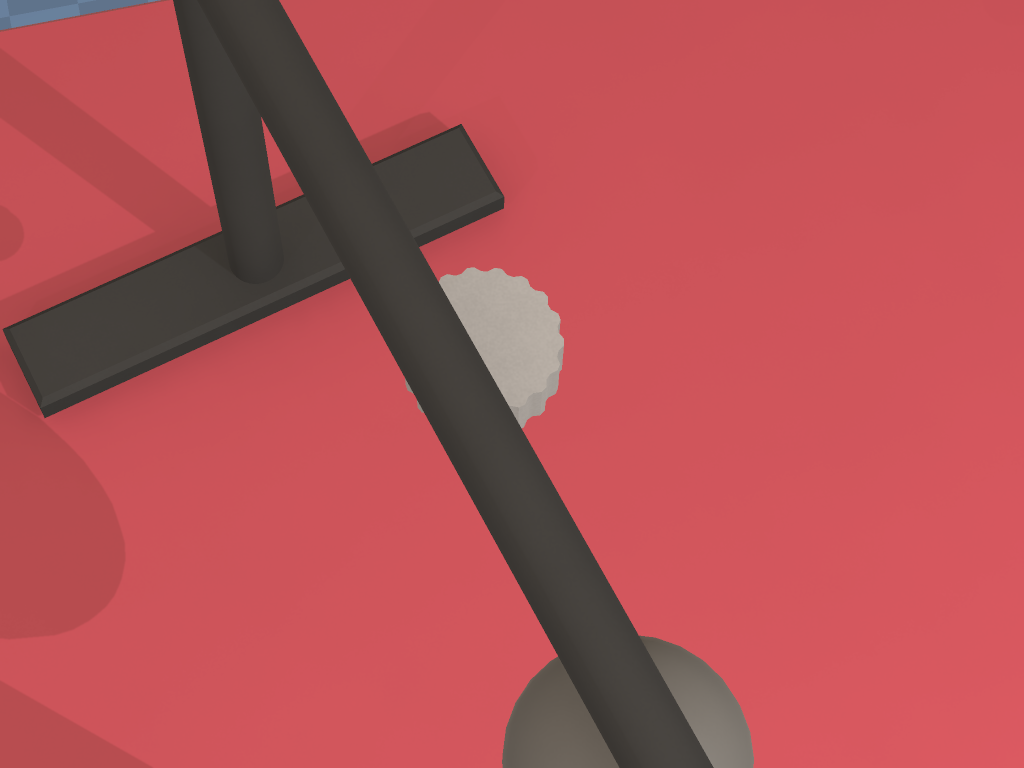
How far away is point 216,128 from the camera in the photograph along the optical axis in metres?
0.647

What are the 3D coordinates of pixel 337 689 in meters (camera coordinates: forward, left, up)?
(0.696, 0.052, -0.090)

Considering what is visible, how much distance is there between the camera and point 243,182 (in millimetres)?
676

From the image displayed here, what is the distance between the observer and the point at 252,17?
54.9 centimetres

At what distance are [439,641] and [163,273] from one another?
146 millimetres

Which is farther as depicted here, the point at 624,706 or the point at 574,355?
the point at 574,355

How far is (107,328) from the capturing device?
72.9 centimetres

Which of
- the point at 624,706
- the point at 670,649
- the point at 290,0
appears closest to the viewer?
the point at 624,706

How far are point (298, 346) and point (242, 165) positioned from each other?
90 millimetres

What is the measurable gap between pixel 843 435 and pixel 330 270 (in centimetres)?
16.8

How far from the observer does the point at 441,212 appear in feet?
2.450

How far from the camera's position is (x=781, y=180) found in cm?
76.7

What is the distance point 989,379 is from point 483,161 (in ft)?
0.573

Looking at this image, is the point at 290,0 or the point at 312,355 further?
the point at 290,0

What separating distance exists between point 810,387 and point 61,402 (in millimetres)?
232

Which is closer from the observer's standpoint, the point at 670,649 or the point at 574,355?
the point at 670,649

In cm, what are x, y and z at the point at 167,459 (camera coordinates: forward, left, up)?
(72.5, 10.6, -2.3)

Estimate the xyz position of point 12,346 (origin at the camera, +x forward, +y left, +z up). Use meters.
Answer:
(0.728, 0.154, 0.012)

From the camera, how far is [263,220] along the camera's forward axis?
701 millimetres

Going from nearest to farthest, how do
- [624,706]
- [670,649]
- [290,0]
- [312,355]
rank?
[624,706] < [670,649] < [312,355] < [290,0]

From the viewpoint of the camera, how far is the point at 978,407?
0.736m

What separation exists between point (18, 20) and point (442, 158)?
1059 millimetres

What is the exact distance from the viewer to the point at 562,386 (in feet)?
2.416
